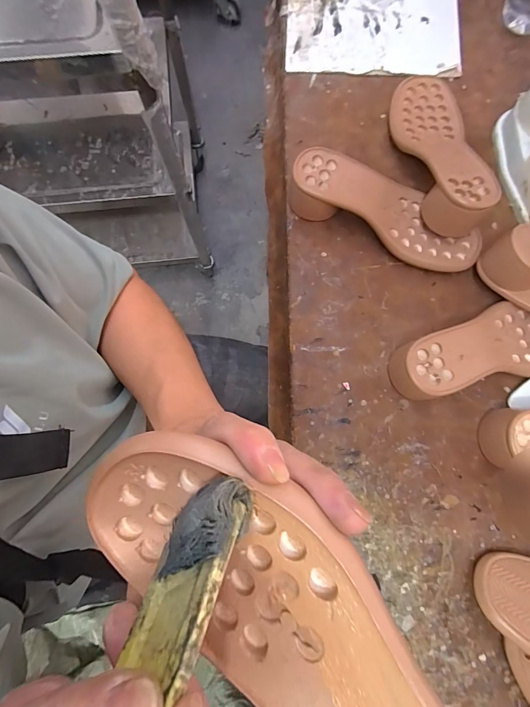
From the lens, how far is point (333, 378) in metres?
0.394

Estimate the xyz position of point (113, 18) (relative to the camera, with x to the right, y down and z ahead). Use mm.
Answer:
(-171, -379, 394)

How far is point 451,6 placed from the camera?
474mm

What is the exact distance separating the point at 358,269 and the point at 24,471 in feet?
1.219

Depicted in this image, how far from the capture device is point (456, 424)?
1.253 feet

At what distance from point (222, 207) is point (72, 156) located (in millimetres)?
531

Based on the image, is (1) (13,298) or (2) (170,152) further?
(2) (170,152)

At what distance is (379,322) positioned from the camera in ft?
1.331

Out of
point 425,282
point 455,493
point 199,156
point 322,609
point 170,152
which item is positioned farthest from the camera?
point 199,156

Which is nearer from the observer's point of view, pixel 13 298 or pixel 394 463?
pixel 13 298

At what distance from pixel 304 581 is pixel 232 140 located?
1.403 meters

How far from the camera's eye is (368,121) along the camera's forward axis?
45.0cm

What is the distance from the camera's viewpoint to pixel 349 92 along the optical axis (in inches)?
18.16

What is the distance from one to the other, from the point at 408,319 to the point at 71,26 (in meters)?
0.568

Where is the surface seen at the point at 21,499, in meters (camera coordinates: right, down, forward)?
(-0.161, 0.097, 0.231)

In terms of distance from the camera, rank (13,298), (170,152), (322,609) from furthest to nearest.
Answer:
(170,152)
(13,298)
(322,609)

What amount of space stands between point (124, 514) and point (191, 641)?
6.7 cm

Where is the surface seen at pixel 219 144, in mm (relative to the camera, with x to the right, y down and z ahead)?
(-163, -745, 1243)

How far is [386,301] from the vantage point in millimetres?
410

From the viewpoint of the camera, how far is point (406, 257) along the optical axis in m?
0.412

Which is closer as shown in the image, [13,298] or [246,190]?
[13,298]

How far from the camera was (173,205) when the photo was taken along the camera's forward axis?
0.977 m

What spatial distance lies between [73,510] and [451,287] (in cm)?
44.6
